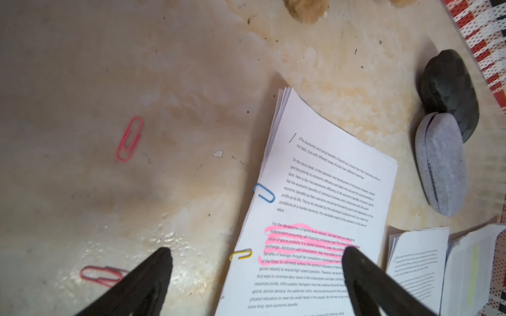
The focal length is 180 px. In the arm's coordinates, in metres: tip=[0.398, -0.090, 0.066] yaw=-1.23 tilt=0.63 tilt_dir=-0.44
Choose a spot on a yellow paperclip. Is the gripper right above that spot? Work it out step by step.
Yellow paperclip: at (241, 253)
Spot straight below the gripper: (225, 220)
Offset right in the image ≈ 0.015 m
Offset up in the image ≈ -0.031 m
Image right, in the arm's axes = (cos(yaw), sin(yaw)) = (cos(-1.23), sin(-1.23)) = (0.334, -0.942)
Image up, in the arm's axes = (-sin(yaw), cos(yaw)) = (0.942, 0.334)
Move = offset right * image right + offset up * image up = 0.015 * (0.334, -0.942) + (-0.031) * (0.942, 0.334) = (-0.024, -0.024) m
Target = tip + move = (0.398, -0.090) + (-0.024, -0.024) = (0.374, -0.114) m
Length of the move = sqrt((-0.024)^2 + (-0.024)^2) = 0.034 m
Lined up (within 0.02 m)? 0.034 >= 0.02, so no
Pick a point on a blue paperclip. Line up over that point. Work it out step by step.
Blue paperclip: at (264, 192)
Spot straight below the gripper: (225, 220)
Offset right in the image ≈ 0.036 m
Offset up in the image ≈ 0.018 m
Image right, in the arm's axes = (cos(yaw), sin(yaw)) = (cos(-1.23), sin(-1.23)) = (0.334, -0.942)
Image up, in the arm's axes = (-sin(yaw), cos(yaw)) = (0.942, 0.334)
Move = offset right * image right + offset up * image up = 0.036 * (0.334, -0.942) + 0.018 * (0.942, 0.334) = (0.029, -0.028) m
Target = tip + move = (0.398, -0.090) + (0.029, -0.028) = (0.427, -0.118) m
Length of the move = sqrt(0.029^2 + (-0.028)^2) = 0.040 m
Already lined up (within 0.02 m)? 0.040 >= 0.02, so no
